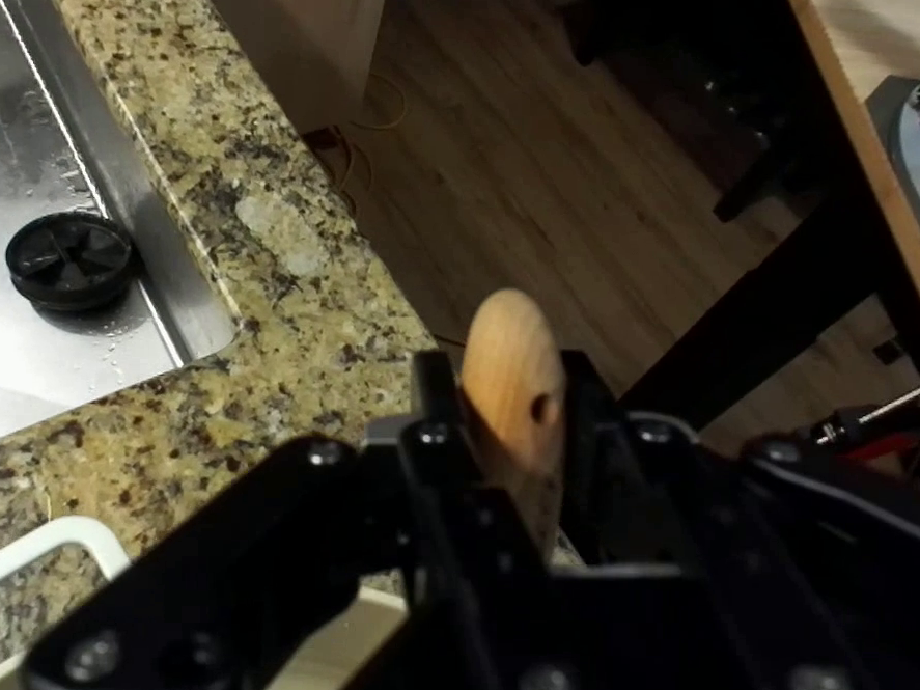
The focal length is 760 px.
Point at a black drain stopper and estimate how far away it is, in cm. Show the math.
Location: (70, 259)
Opposite edges: (11, 274), (136, 251)
Apparent size = sqrt((136 - 11)^2 + (274 - 251)^2) = 127 px
True size ≈ 8.5 cm
Distance = focal length * true size / apparent size = 760 * 8.5 / 127 = 50.9 cm
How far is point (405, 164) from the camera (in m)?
1.649
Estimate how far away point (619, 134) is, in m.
1.799
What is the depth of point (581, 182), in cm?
170.2
